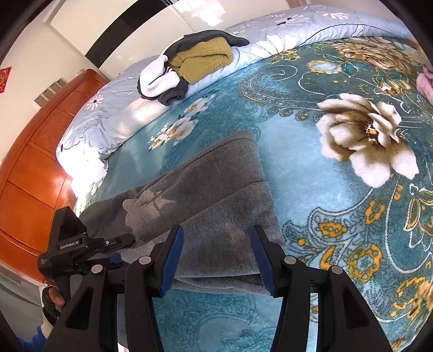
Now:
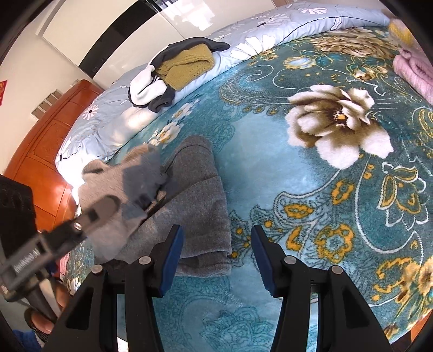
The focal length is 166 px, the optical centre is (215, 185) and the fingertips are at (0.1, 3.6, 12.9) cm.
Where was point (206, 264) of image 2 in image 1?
[235, 285]
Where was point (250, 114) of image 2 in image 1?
[277, 117]
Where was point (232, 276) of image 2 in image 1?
[259, 295]
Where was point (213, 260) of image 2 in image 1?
[245, 280]
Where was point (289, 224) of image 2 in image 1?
[323, 243]
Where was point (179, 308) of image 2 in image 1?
[194, 325]
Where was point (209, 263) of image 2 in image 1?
[238, 283]
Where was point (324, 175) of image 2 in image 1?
[358, 193]
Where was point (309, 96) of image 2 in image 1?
[340, 105]
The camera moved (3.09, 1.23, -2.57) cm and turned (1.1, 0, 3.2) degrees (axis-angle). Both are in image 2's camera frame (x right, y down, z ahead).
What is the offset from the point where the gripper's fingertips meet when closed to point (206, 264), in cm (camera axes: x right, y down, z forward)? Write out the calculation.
Same point in image 1: (235, 285)
Lens distortion: too large to triangulate
Depth ≈ 14.5 cm
Right of the camera ≈ -0.9 cm
Down from the camera ≈ 7.5 cm
Offset = (right, down, depth) − fingertips = (-0.9, 7.5, 14.5) − (0.1, 3.6, 12.9) = (-1.0, 3.9, 1.6) cm
Between the fingers? no
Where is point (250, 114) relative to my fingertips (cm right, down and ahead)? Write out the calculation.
Same point in image 1: (277, 117)
Lens distortion: too large to triangulate
Depth ≈ 25.6 cm
Right of the camera ≈ 5.8 cm
Down from the camera ≈ -11.9 cm
Offset = (right, down, depth) − fingertips = (5.8, -11.9, 25.6) − (0.1, 3.6, 12.9) = (5.7, -15.5, 12.7) cm
Between the fingers? no
